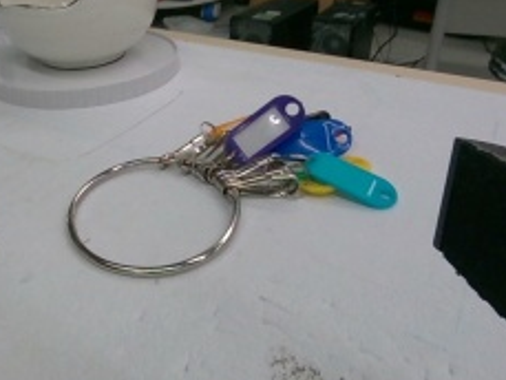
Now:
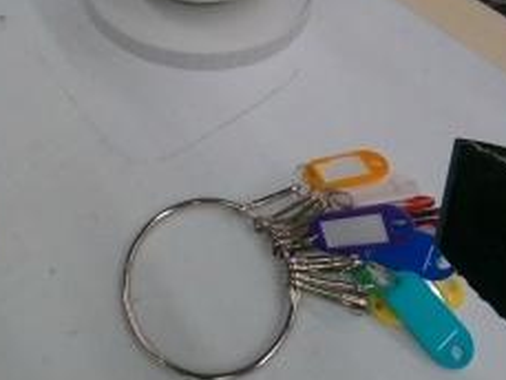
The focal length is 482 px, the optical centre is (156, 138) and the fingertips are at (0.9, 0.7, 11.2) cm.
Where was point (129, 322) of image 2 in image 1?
[89, 253]
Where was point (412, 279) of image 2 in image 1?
[323, 156]
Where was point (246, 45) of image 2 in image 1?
[136, 76]
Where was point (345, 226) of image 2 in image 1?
[253, 130]
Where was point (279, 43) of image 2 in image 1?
[162, 75]
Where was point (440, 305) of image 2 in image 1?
[354, 167]
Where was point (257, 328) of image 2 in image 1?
[209, 227]
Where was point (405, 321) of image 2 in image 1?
[332, 184]
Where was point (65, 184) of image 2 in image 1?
out of view
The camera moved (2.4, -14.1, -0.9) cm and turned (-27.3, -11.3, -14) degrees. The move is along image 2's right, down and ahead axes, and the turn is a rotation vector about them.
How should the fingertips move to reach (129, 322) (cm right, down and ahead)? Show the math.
Match in image 1: (89, 253)
Lens distortion: small
With the camera's turn undone = (89, 253) rotated by (27.3, 11.3, 14) degrees = (188, 13)
Disparity in y = 13 - 322 = -309 px
Pixels from centre = 13 - 138 = -125 px
Depth = (focal length × move down - pixels from centre × move ahead) / disparity = (482 × (-14.1) - (-125) × (-0.9)) / (-309) = (-6796.2 - 112.5) / (-309) = -6908.7 / (-309) = 22.4 cm
Right of the camera = (x - centre x) × depth / focal length = (129 - 156) × 22.4 / 482 = -1.3 cm
Down from the camera = (y - centre y) × depth / focal length = (322 - 138) × 22.4 / 482 = 8.6 cm
From the fingertips = (right, down, depth) - fingertips = (-1.3, 8.6, 22.4) - (0.9, 0.7, 11.2) = (-2.2, 7.9, 11.2) cm
Between the fingers? no
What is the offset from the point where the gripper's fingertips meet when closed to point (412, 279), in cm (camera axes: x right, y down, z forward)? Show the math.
Match in image 1: (323, 156)
Lens distortion: small
With the camera's turn undone = (323, 156) rotated by (27.3, 11.3, 14) degrees = (480, -33)
Disparity in y = -33 - 279 = -312 px
Pixels from centre = -33 - 138 = -171 px
Depth = (focal length × move down - pixels from centre × move ahead) / disparity = (482 × (-14.1) - (-171) × (-0.9)) / (-312) = (-6796.2 - 153.9) / (-312) = -6950.1 / (-312) = 22.3 cm
Right of the camera = (x - centre x) × depth / focal length = (412 - 156) × 22.3 / 482 = 11.8 cm
Down from the camera = (y - centre y) × depth / focal length = (279 - 138) × 22.3 / 482 = 6.5 cm
From the fingertips = (right, down, depth) - fingertips = (11.8, 6.5, 22.3) - (0.9, 0.7, 11.2) = (10.9, 5.8, 11.1) cm
Between the fingers? no
